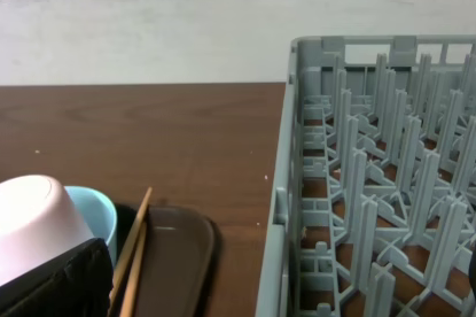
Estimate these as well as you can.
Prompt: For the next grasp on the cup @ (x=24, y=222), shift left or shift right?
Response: Left

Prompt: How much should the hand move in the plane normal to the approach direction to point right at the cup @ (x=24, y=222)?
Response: 16.0 centimeters left and 7.3 centimeters down

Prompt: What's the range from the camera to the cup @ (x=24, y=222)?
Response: Roughly 22.8 centimeters

